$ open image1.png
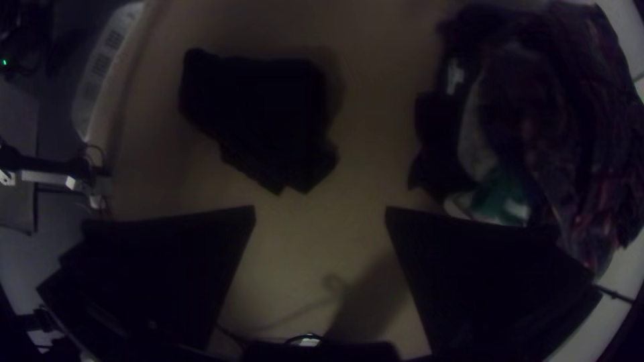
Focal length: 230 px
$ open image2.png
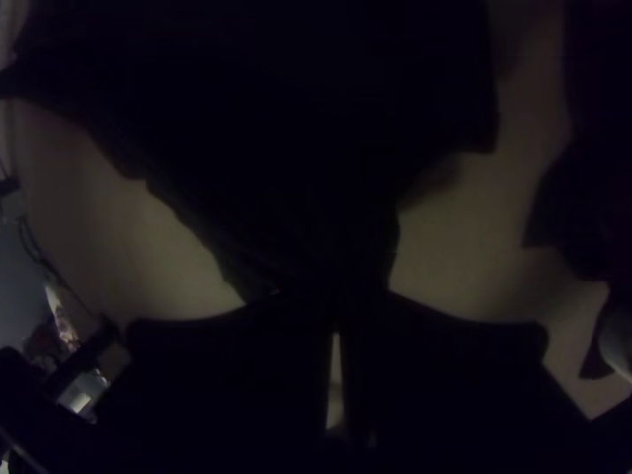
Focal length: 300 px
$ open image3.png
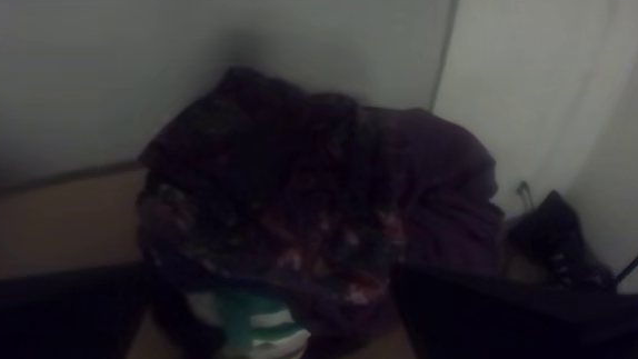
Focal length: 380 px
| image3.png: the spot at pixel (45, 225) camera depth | 49.3 centimeters |
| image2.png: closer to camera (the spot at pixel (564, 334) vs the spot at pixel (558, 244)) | the spot at pixel (558, 244) |
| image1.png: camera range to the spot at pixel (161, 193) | 38.3 centimeters |
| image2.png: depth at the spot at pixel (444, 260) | 15.5 centimeters |
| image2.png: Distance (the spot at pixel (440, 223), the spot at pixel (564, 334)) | 13.5 centimeters |
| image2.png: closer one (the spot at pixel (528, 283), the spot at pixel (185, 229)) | the spot at pixel (528, 283) |
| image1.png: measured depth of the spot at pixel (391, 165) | 30.9 centimeters |
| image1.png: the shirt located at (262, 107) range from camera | 33.5 centimeters |
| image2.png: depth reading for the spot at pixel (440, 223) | 14.6 centimeters |
